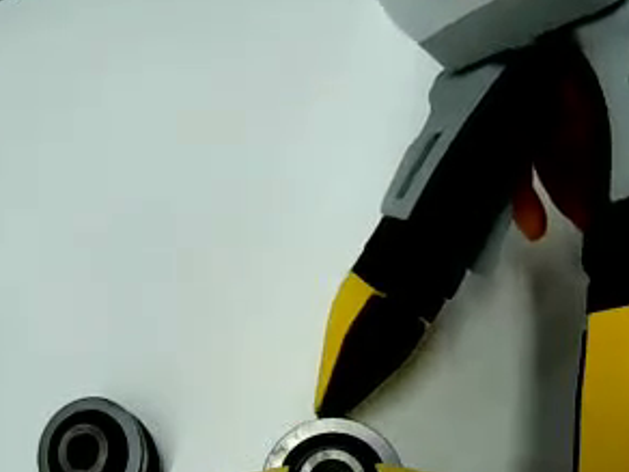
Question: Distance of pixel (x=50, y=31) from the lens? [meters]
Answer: Roughly 0.438 m from the viewpoint.

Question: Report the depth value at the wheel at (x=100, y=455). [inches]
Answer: I'd say 4.7 in.

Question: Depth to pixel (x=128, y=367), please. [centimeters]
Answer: Depth: 16.4 cm.

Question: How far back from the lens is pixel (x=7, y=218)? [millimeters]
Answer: 226 mm or so.

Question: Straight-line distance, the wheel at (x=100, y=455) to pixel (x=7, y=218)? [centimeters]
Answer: It comes to 17.4 cm.

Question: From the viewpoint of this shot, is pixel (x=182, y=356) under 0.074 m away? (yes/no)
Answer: no

